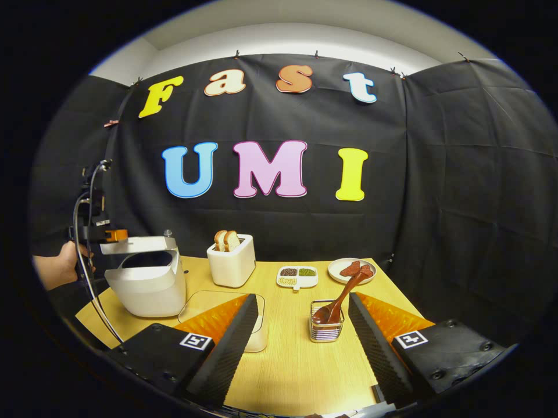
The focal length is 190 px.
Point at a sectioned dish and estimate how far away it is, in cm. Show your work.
Position in the image: (297, 277)
Edge pixels: (276, 278), (318, 278)
Apparent span = 318 − 276 = 42 px
True span ≈ 15.8 cm
Depth = focal length × true span / apparent span = 190 × 15.8 / 42 = 71.5 cm
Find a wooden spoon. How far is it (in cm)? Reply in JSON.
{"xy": [339, 299], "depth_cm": 38.9}
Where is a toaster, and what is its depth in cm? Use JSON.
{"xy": [232, 261], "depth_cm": 57.1}
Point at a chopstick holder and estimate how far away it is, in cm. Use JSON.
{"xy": [326, 326], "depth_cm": 34.0}
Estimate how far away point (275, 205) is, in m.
0.890
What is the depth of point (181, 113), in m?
0.681
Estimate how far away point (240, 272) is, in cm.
60.3
